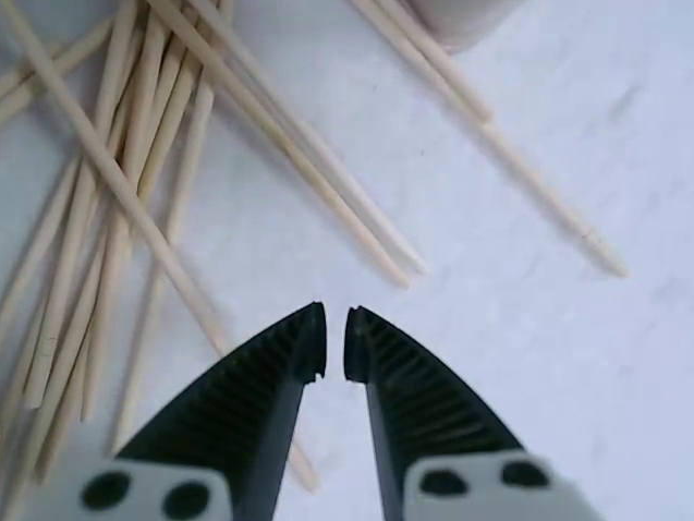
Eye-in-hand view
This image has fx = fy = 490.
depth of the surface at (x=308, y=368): 124 mm
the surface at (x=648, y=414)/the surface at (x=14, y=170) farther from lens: The surface at (x=648, y=414)
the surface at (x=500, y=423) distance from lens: 91 mm
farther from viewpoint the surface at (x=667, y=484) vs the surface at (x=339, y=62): The surface at (x=667, y=484)
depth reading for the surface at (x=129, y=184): 171 mm
